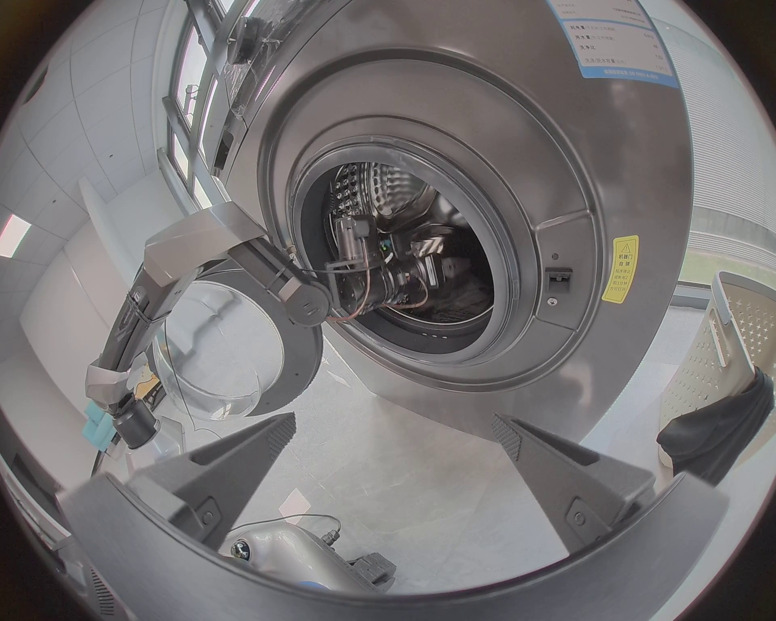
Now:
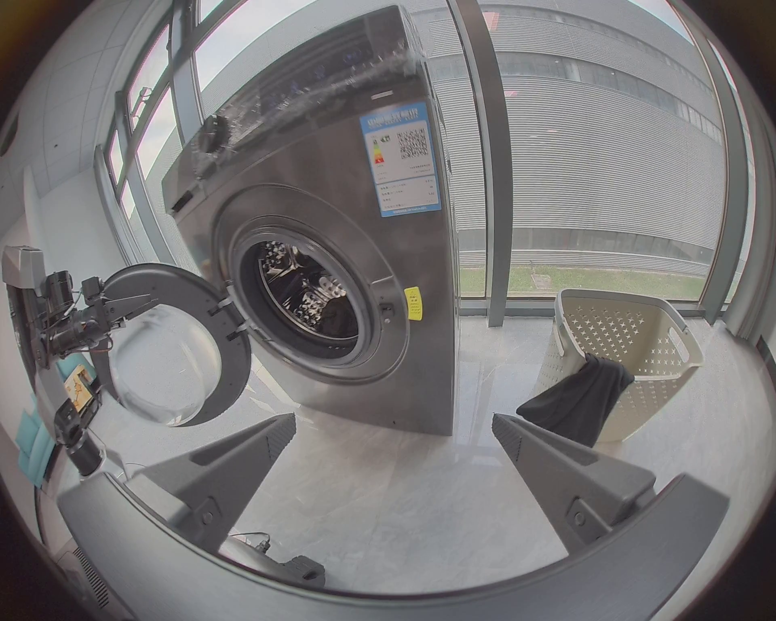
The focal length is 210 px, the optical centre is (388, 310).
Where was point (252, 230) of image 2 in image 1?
[312, 158]
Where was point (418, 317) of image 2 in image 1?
[620, 297]
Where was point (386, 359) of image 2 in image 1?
[521, 361]
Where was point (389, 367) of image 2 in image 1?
[521, 373]
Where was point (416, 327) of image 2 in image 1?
[605, 316]
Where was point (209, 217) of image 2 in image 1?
[254, 159]
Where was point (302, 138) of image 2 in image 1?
out of view
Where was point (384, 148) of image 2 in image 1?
out of view
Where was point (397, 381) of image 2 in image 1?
[528, 393]
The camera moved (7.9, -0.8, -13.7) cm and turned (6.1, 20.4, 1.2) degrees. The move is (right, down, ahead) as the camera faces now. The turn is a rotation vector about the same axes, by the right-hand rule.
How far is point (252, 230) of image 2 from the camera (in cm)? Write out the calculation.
Match in image 1: (312, 158)
Lens distortion: too large to triangulate
Depth by eye ≈ 29.7 cm
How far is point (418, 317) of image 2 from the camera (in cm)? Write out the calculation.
Match in image 1: (620, 297)
Lens distortion: too large to triangulate
Depth by eye ≈ 29.5 cm
